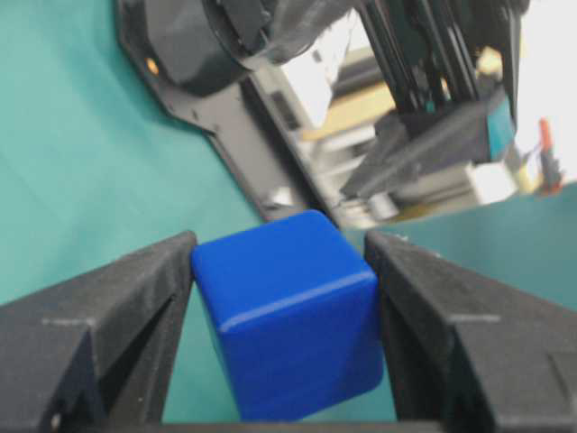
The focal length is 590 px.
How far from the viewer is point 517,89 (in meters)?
0.31

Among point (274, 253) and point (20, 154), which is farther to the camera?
point (20, 154)

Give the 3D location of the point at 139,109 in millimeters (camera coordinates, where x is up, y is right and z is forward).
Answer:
(111, -140, 567)

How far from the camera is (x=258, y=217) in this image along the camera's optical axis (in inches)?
27.65

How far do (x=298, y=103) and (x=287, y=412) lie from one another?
2.670ft

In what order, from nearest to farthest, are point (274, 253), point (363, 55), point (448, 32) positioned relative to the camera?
point (274, 253) < point (448, 32) < point (363, 55)

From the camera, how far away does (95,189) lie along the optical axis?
493 millimetres

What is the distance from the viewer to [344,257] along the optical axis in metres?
0.13

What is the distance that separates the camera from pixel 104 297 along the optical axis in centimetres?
10.2

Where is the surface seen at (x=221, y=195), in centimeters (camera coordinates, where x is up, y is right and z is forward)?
(3.2, -6.9, 65.0)

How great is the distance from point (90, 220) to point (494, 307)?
43.1cm

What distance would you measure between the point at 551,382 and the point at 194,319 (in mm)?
505

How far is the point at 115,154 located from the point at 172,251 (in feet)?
1.38

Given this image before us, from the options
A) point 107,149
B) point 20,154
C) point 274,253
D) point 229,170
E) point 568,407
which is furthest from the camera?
point 229,170

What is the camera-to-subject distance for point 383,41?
1.058 feet

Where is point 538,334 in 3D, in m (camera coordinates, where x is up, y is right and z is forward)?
(-0.016, 0.037, 0.085)

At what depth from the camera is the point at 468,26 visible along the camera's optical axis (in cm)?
31.1

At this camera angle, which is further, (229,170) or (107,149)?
(229,170)

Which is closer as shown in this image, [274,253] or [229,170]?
[274,253]

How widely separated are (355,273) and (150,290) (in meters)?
0.04

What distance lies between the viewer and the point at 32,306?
0.10 m

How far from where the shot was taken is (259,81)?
0.74 meters

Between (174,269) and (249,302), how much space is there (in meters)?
0.02
